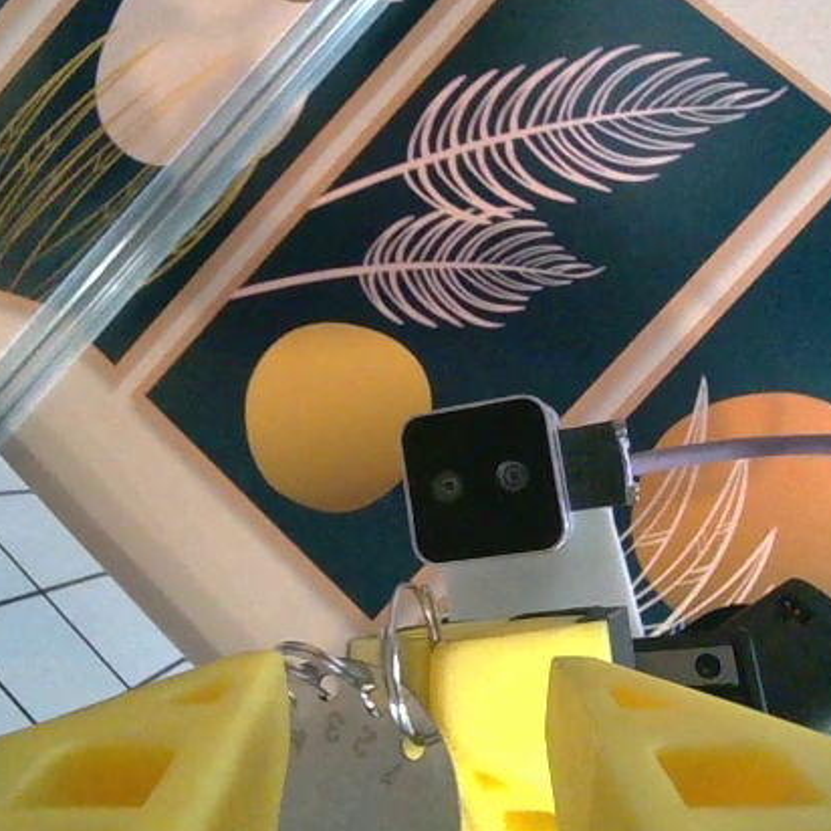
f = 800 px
fingertip-to-silver stamped key at <370, 783> lateral offset	left by 0.006 m
required vertical fingertip shift to the silver stamped key at <370, 783>, wrist frame	down by 0.026 m
the silver stamped key at <370, 783> offset from fingertips along pointing direction	0.008 m
